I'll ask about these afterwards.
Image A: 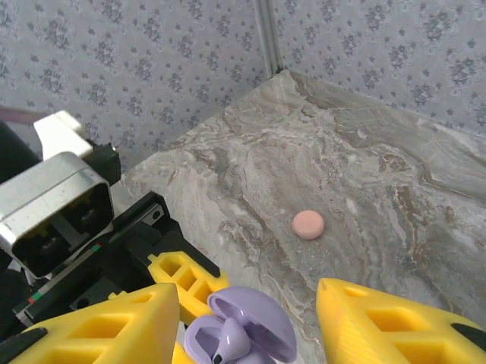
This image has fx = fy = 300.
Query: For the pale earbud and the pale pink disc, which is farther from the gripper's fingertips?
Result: The pale pink disc.
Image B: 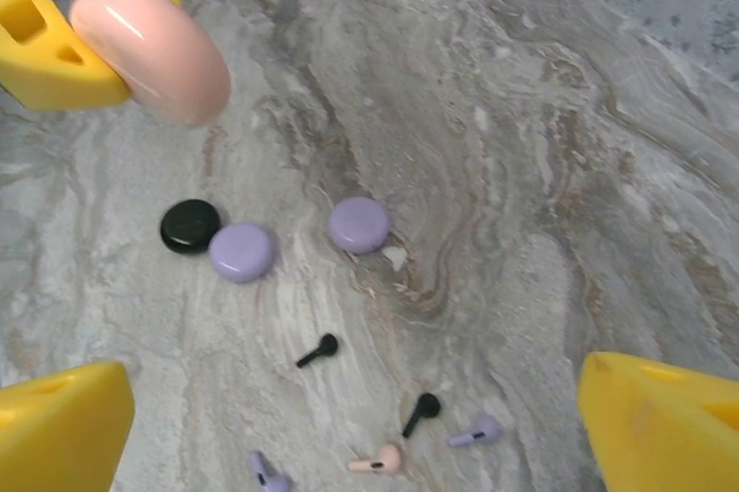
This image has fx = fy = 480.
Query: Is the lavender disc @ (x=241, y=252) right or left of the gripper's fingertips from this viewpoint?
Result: Left.
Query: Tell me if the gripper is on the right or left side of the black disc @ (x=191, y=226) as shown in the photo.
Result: Right.
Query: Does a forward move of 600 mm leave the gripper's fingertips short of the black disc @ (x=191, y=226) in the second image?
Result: No.
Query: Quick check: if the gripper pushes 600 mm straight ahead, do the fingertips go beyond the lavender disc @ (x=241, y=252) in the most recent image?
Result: Yes.
